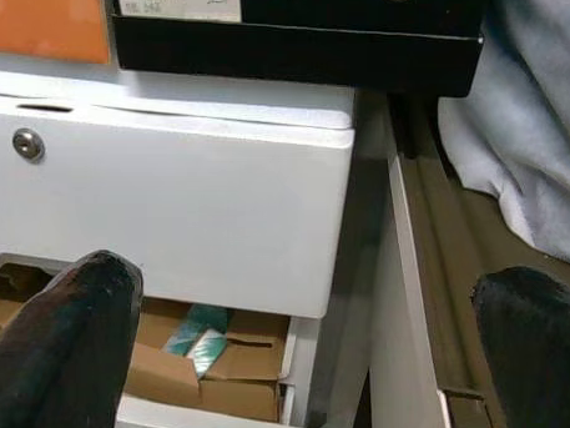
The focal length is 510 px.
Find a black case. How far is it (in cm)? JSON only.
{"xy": [318, 23], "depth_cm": 25.7}
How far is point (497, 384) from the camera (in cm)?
9.5
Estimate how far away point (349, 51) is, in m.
0.264
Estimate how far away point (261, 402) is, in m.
0.485
